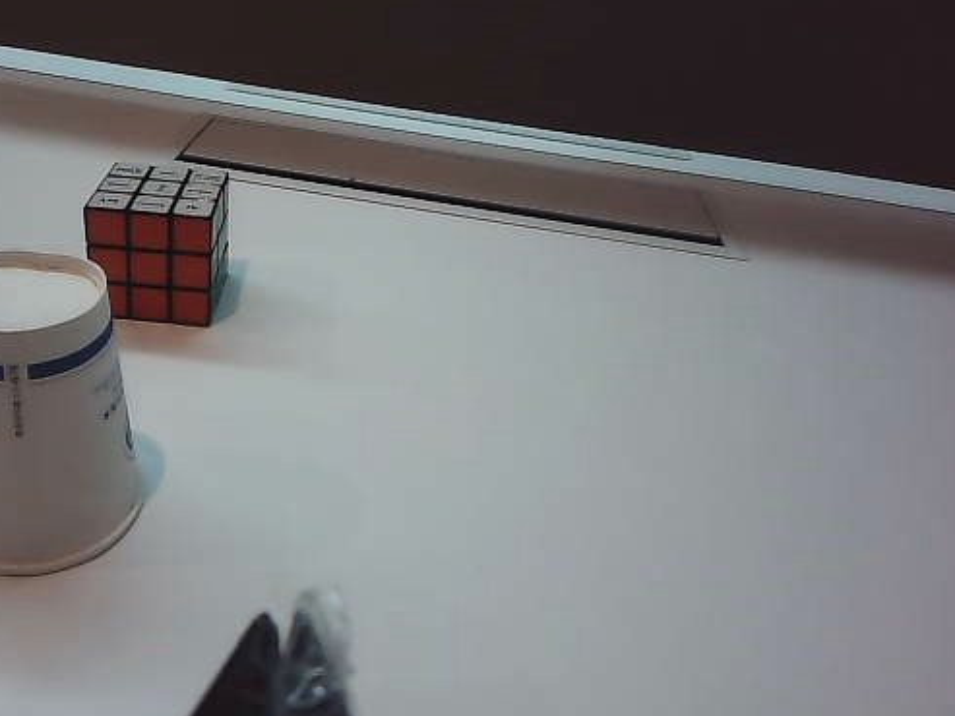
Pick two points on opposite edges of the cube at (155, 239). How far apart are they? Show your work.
Real size ≈ 7.8 cm
Opposite edges: (155, 165), (155, 320)
Size in the image = 320 − 165 = 155 px
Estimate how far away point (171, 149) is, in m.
0.617
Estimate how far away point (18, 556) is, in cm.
28.3
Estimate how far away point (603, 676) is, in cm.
27.7
